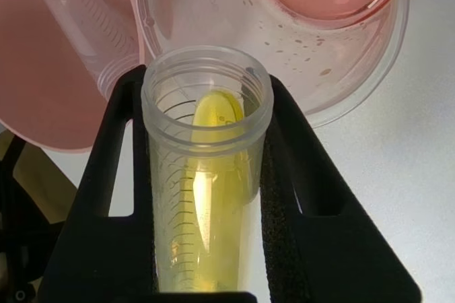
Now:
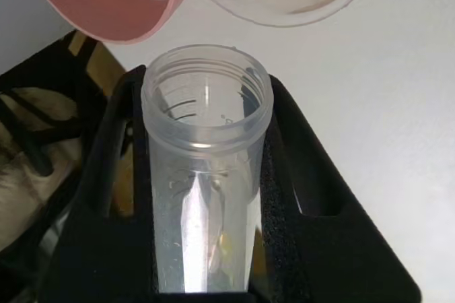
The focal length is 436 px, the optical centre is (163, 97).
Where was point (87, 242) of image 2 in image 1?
on the gripper
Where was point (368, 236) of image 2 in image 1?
on the gripper
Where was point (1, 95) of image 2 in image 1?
out of view
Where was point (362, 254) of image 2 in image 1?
on the gripper
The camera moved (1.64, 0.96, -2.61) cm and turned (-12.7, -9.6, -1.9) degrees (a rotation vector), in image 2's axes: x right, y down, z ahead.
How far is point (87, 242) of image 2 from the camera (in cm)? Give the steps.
Match in image 1: it moves with the camera, so can't triangulate
Depth by eye ≈ 7.4 cm
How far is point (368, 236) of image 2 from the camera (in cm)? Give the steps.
Match in image 1: it moves with the camera, so can't triangulate
Depth by eye ≈ 7.3 cm
